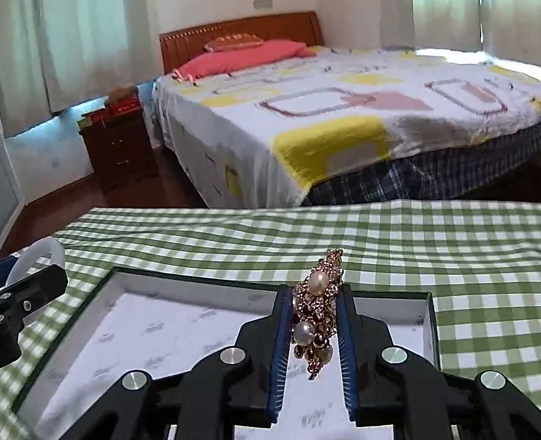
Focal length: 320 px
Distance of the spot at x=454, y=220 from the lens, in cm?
37.2

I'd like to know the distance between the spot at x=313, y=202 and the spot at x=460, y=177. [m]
0.446

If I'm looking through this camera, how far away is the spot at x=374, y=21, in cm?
188.9

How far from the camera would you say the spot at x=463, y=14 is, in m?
1.175

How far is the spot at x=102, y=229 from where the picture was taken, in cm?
55.1

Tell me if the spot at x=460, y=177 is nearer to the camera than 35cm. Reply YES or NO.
NO

